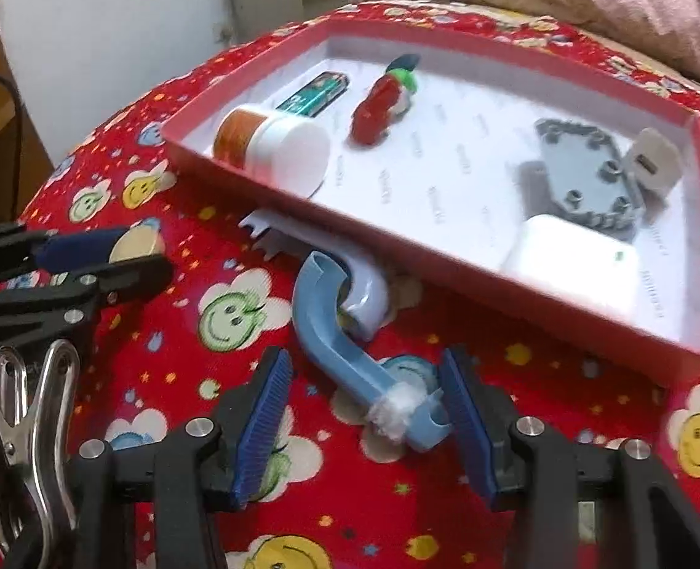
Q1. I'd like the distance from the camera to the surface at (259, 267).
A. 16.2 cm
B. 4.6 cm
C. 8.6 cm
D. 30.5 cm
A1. A

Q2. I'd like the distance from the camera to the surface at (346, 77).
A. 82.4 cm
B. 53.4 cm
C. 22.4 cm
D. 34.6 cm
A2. C

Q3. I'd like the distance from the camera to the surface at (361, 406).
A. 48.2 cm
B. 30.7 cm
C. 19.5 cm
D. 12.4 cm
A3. D

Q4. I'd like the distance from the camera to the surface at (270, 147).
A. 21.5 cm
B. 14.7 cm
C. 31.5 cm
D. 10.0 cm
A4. B

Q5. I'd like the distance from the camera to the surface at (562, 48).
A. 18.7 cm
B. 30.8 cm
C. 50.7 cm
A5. B

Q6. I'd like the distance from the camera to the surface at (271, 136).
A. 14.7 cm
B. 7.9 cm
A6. A

